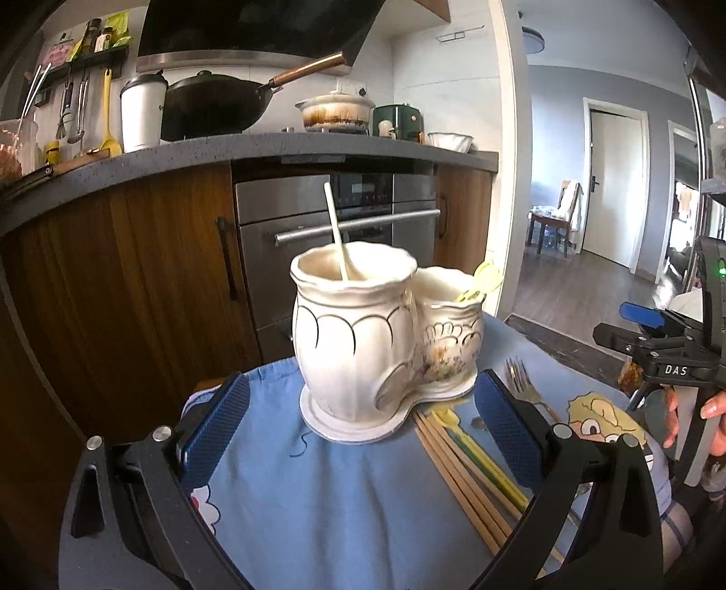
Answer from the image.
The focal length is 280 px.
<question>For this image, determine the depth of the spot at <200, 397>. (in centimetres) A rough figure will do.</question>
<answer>The depth is 25 centimetres.</answer>
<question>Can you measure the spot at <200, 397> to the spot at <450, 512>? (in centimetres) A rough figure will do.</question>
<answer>The distance is about 26 centimetres.</answer>
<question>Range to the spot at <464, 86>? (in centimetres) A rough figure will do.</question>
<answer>Approximately 92 centimetres.</answer>
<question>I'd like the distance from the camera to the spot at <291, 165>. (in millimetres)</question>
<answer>Looks like 511 millimetres.</answer>
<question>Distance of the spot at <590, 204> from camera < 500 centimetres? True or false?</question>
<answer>true</answer>
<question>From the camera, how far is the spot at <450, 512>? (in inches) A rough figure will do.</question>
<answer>Somewhere near 6 inches.</answer>
